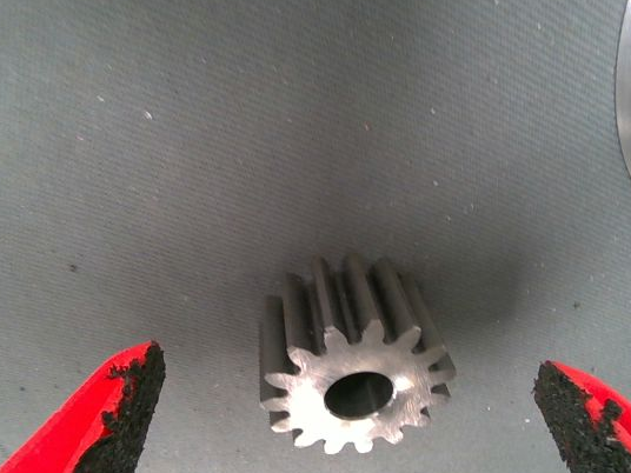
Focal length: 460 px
Operator: Tell me the distance from the viewpoint to the spot at pixel (91,191). Tell me briefly.
Robot: Estimated at 9.1cm.
Operator: How far from the camera would you say the spot at pixel (597,114) is? Answer in a sentence.
Robot: The spot at pixel (597,114) sits about 9.6cm away.
Operator: Compare the depth of the spot at pixel (117,368) and the spot at pixel (207,285). Which is farther? Answer in a sentence.
Robot: The spot at pixel (207,285) is farther.
